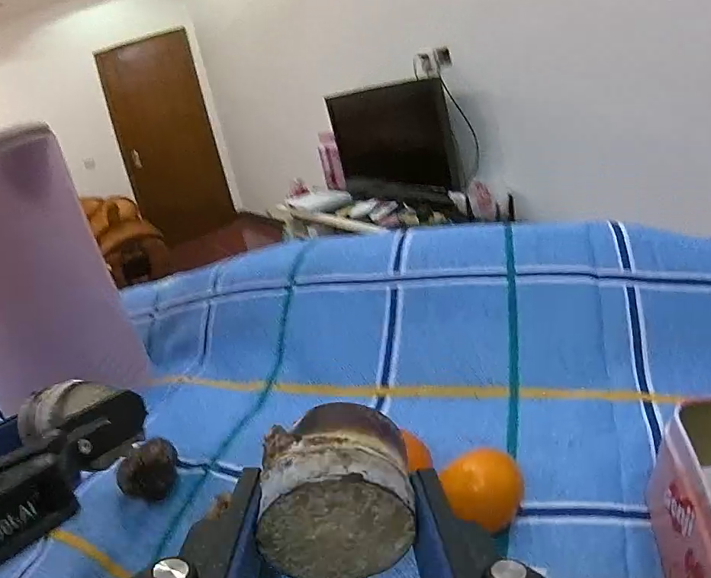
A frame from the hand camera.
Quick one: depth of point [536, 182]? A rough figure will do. Approximately 151 cm.
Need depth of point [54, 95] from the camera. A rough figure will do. Approximately 332 cm.
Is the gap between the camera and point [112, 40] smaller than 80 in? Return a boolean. False
